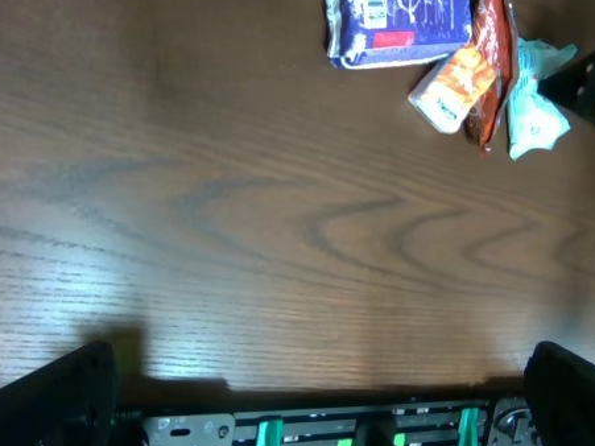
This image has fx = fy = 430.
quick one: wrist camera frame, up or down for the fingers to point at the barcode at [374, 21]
up
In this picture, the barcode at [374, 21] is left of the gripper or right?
right
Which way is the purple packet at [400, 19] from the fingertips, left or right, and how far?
6.6 centimetres to the right
